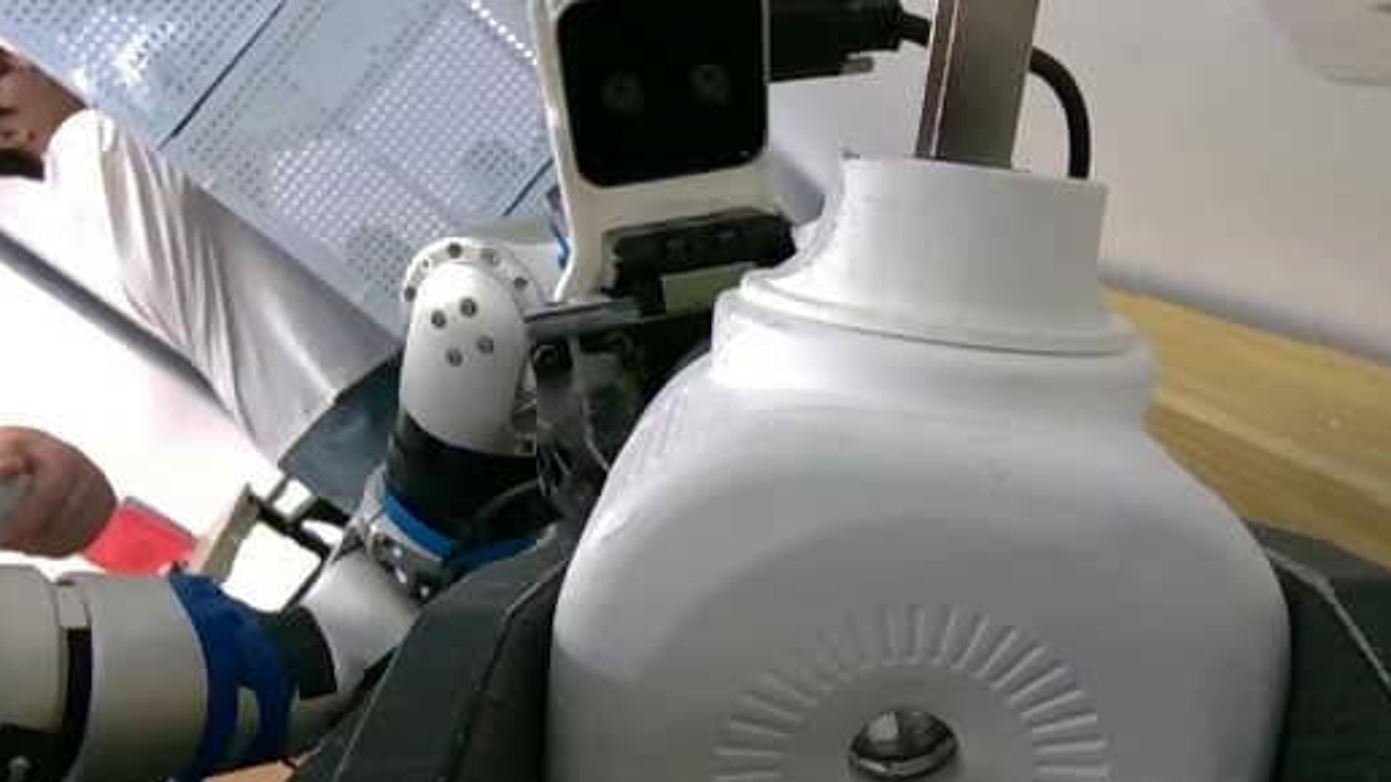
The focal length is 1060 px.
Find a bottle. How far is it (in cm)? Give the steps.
Pixel: (917, 667)
Edge pixels: (568, 581), (1284, 660)
Span in pixels = √((1284 - 568)² + (660 - 581)²) = 720 px
Physical span ≈ 5.4 cm
Distance = focal length · physical span / span in pixels = 1060 · 5.4 / 720 = 8.0 cm
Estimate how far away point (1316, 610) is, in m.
0.08
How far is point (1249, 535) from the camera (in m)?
0.08
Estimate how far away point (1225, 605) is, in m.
0.08
